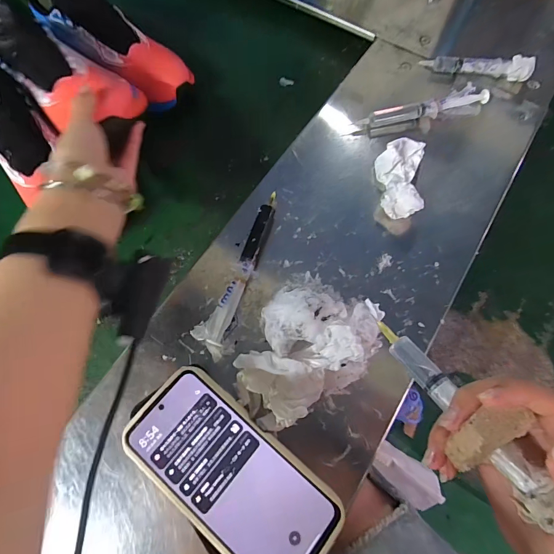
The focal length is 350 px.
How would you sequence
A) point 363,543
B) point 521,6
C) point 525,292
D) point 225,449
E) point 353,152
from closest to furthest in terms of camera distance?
point 225,449 < point 363,543 < point 353,152 < point 521,6 < point 525,292

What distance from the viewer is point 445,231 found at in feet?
1.231

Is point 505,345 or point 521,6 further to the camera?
point 505,345

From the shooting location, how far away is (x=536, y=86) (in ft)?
1.454

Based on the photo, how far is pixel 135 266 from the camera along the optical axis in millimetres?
261

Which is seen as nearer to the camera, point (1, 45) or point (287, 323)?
point (287, 323)

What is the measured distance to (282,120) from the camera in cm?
46.4

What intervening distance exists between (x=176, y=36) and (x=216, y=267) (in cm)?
39.6

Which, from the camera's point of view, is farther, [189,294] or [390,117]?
[390,117]

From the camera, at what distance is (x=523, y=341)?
1060 mm

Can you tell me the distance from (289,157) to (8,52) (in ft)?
0.972

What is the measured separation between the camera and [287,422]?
0.943 ft

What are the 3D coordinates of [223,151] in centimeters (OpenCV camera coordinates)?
(-6.9, -16.3, 45.3)

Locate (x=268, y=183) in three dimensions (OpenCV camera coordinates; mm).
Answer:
(-9, -106, 396)

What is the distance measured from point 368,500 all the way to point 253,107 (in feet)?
1.613

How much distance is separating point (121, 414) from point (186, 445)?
0.232ft

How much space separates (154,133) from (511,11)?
542 mm

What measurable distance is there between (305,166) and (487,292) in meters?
0.950

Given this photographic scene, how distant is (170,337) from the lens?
33.0cm

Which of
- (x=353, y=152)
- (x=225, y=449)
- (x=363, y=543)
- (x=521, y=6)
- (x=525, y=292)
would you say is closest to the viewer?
(x=225, y=449)

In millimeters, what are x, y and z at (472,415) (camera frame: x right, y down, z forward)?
(106, 75, 189)

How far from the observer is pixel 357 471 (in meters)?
0.295

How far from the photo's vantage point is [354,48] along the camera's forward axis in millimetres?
514
